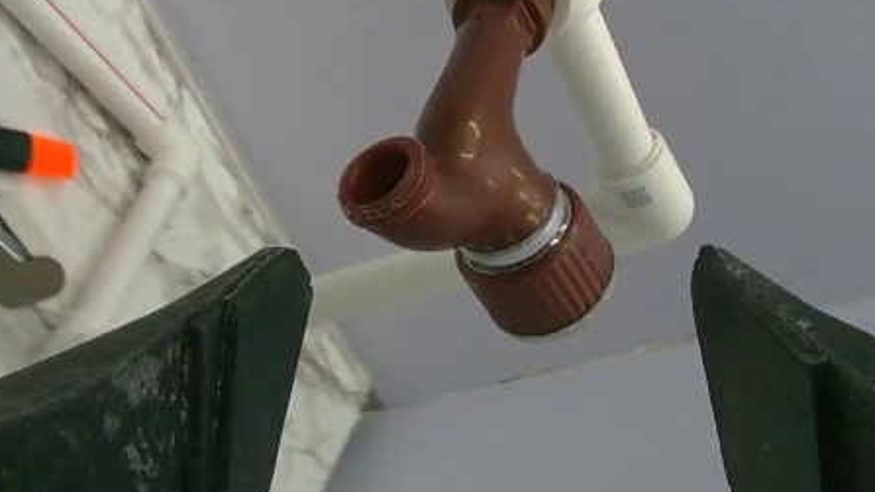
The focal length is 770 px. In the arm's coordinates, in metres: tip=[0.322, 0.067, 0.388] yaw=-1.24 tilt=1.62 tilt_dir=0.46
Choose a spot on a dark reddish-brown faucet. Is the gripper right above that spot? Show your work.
Dark reddish-brown faucet: at (462, 189)
Spot straight below the gripper: left of the image
Error right in the image ≈ -0.007 m (measured in the arm's xy plane; from this camera angle, the point appears right of the landing spot)
Error up in the image ≈ 0.017 m
Image right, in the arm's axes = (cos(yaw), sin(yaw)) = (cos(-1.24), sin(-1.24)) = (0.325, -0.946)
Image up, in the arm's axes = (-sin(yaw), cos(yaw)) = (0.946, 0.325)
Move = error right * image right + error up * image up = -0.007 * (0.325, -0.946) + 0.017 * (0.946, 0.325) = (0.014, 0.012) m
New position = tip + move = (0.322, 0.067) + (0.014, 0.012) = (0.336, 0.079) m
Distance to move = sqrt(0.014^2 + 0.012^2) = 0.018 m
Lined up (within 0.02 m)? 0.018 < 0.02, so yes
